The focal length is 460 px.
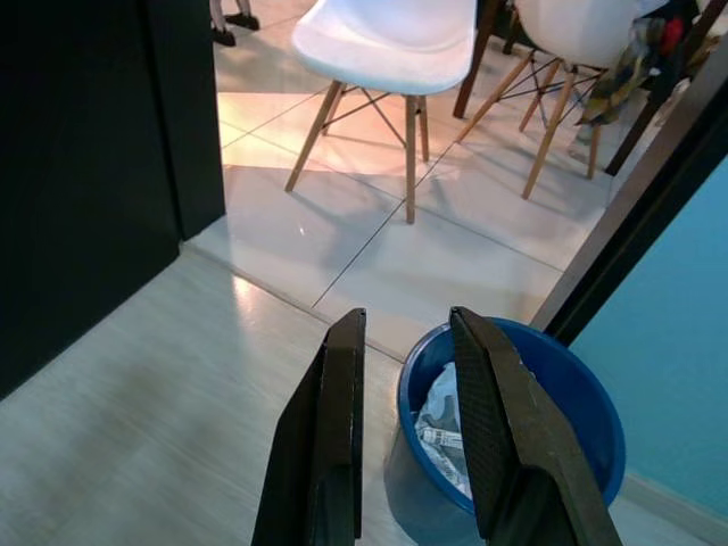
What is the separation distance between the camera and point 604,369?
646 mm

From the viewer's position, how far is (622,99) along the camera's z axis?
3.967 ft

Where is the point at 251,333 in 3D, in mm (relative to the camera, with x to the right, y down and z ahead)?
(-221, 130, 926)

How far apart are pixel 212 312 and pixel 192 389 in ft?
0.58

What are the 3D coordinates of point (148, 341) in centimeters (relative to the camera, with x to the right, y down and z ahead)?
(-40.8, 13.9, 88.2)

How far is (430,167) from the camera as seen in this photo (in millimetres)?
1461

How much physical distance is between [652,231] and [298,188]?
0.93 m

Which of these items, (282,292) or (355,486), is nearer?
(355,486)

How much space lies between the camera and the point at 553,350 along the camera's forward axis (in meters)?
0.64

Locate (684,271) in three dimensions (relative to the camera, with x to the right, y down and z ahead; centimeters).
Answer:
(36.5, 0.3, 51.9)

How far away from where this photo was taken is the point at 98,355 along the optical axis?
0.85 metres

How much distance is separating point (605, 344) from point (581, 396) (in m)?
0.08

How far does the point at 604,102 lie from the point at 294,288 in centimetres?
98.1

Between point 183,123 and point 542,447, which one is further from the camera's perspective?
point 183,123

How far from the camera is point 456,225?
1.27 m

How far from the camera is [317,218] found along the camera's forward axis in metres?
1.21

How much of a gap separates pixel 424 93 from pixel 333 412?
994 millimetres

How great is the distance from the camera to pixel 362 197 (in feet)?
4.26

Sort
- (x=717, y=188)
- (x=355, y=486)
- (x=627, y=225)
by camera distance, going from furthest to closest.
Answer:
1. (x=627, y=225)
2. (x=717, y=188)
3. (x=355, y=486)

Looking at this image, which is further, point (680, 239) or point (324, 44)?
point (324, 44)

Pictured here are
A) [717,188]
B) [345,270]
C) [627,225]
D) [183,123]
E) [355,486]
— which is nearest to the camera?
[355,486]

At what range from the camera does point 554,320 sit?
694 millimetres

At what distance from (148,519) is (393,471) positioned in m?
0.36
